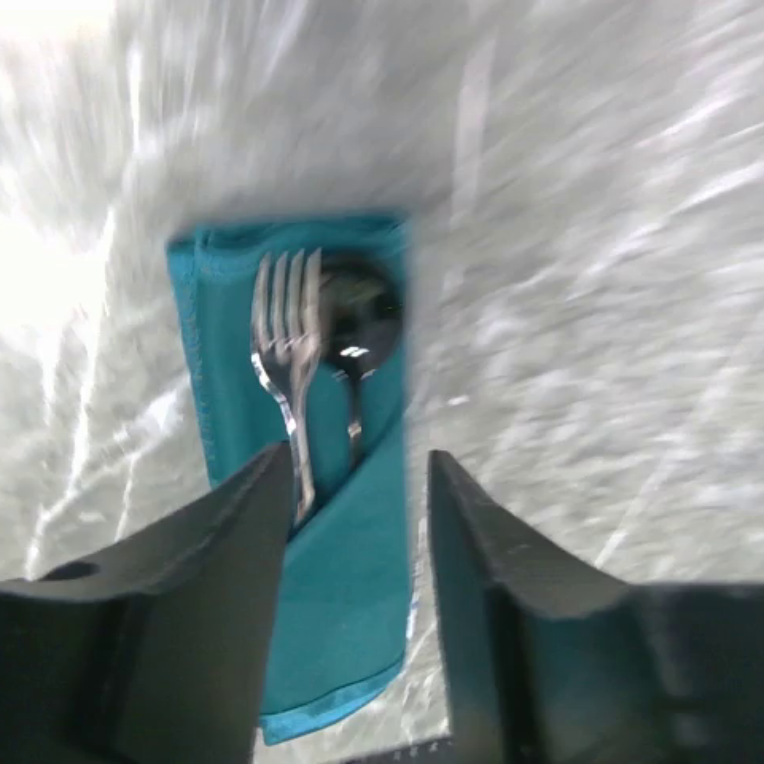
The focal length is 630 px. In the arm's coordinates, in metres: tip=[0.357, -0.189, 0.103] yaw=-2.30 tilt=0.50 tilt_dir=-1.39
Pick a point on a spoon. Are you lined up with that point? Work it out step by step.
Spoon: pixel (360, 301)
Where the gripper would land: (296, 331)
Error right in the picture ≈ 0.023 m
Error up in the picture ≈ 0.009 m
Picture right, in the arm's axes = (cos(yaw), sin(yaw)) = (cos(-2.30), sin(-2.30)) = (-0.666, -0.746)
Picture up, in the arm's axes = (-sin(yaw), cos(yaw)) = (0.746, -0.666)
Move = error right · picture right + error up · picture up = 0.023 · (-0.666, -0.746) + 0.009 · (0.746, -0.666) = (-0.009, -0.023) m
Goal = tip + move = (0.357, -0.189) + (-0.009, -0.023) = (0.348, -0.212) m
Length of the move = √((-0.009)² + (-0.023)²) = 0.025 m
Lined up (within 0.02 m)? 0.025 ≥ 0.02, so no
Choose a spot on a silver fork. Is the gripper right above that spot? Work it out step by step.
Silver fork: pixel (285, 341)
Where the gripper would land: (296, 331)
Error right in the picture ≈ -0.004 m
Error up in the picture ≈ -0.003 m
Picture right, in the arm's axes = (cos(yaw), sin(yaw)) = (cos(-2.30), sin(-2.30)) = (-0.666, -0.746)
Picture up, in the arm's axes = (-sin(yaw), cos(yaw)) = (0.746, -0.666)
Move = error right · picture right + error up · picture up = -0.004 · (-0.666, -0.746) + (-0.003) · (0.746, -0.666) = (0.000, 0.005) m
Goal = tip + move = (0.357, -0.189) + (0.000, 0.005) = (0.357, -0.184) m
Length of the move = √(0.000² + 0.005²) = 0.005 m
Lined up (within 0.02 m)? 0.005 < 0.02, so yes
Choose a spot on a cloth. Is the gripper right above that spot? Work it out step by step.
Cloth: pixel (346, 581)
Where the gripper would land: (296, 331)
Error right in the picture ≈ 0.014 m
Error up in the picture ≈ -0.118 m
Picture right, in the arm's axes = (cos(yaw), sin(yaw)) = (cos(-2.30), sin(-2.30)) = (-0.666, -0.746)
Picture up, in the arm's axes = (-sin(yaw), cos(yaw)) = (0.746, -0.666)
Move = error right · picture right + error up · picture up = 0.014 · (-0.666, -0.746) + (-0.118) · (0.746, -0.666) = (-0.097, 0.068) m
Goal = tip + move = (0.357, -0.189) + (-0.097, 0.068) = (0.260, -0.121) m
Length of the move = √((-0.097)² + 0.068²) = 0.118 m
Lined up (within 0.02 m)? 0.118 ≥ 0.02, so no
